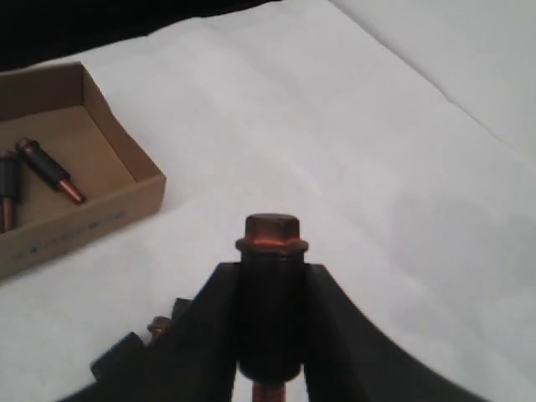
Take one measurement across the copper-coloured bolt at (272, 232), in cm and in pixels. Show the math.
Real size ≈ 1.1 cm
Opposite edges: (272, 213), (272, 252)
Size in pixels = 252 - 213 = 39 px
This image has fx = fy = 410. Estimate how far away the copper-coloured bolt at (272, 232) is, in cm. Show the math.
Distance from the camera = focal length * real size / size in pixels = 410 * 1.1 / 39 = 11.6 cm
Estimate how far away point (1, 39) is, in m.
0.418
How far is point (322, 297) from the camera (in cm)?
9.4
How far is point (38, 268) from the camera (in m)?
0.305
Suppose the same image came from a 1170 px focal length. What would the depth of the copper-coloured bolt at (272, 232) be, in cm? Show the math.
Distance from the camera = focal length * real size / size in pixels = 1170 * 1.1 / 39 = 33.0 cm
